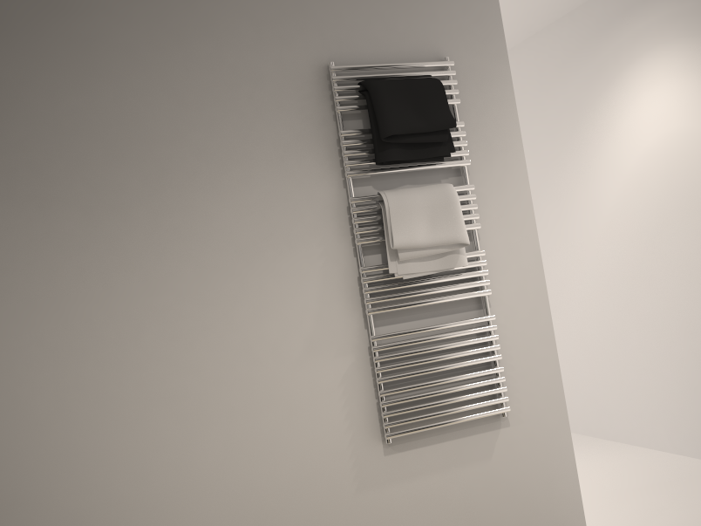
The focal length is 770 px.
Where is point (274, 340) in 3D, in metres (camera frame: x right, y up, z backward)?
(-0.24, -0.25, -2.48)

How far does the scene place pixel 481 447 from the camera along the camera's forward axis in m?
2.71

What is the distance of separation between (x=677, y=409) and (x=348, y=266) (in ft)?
8.02

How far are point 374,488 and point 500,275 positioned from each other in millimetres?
864

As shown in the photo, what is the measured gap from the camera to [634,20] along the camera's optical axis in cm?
403

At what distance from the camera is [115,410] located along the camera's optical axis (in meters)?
2.30

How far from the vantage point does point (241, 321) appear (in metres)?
2.45

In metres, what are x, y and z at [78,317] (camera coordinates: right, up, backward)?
(-0.80, -0.16, -2.28)

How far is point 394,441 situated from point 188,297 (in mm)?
837

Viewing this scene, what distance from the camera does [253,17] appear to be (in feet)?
8.34

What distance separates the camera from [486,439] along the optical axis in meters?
2.72

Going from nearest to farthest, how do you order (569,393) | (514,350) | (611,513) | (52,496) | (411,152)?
1. (52,496)
2. (411,152)
3. (514,350)
4. (611,513)
5. (569,393)

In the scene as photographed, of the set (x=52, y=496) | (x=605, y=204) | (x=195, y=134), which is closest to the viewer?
(x=52, y=496)

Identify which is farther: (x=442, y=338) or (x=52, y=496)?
(x=442, y=338)

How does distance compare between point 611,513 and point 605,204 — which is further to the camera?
point 605,204

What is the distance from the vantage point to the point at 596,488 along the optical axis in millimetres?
3803

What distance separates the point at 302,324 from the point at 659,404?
8.50 feet

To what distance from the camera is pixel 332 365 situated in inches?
100

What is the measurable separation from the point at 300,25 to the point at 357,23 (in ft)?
0.69

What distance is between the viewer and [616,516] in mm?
3376

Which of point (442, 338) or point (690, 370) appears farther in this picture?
point (690, 370)

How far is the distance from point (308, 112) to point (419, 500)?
1348 millimetres

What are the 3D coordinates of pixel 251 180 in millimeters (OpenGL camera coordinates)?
(-321, 269, -2496)
